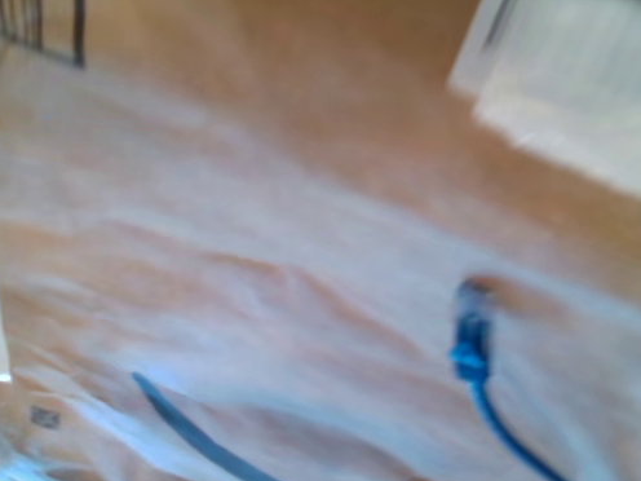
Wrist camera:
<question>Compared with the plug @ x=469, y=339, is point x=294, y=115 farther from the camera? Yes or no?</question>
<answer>no</answer>
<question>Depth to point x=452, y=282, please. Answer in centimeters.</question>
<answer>29.0 centimeters</answer>
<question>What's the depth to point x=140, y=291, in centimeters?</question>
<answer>36.6 centimeters</answer>
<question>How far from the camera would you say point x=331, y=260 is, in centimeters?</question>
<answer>30.5 centimeters</answer>
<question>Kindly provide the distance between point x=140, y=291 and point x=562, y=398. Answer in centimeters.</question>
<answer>19.1 centimeters</answer>
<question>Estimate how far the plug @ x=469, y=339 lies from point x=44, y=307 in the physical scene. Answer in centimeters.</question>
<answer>22.2 centimeters</answer>
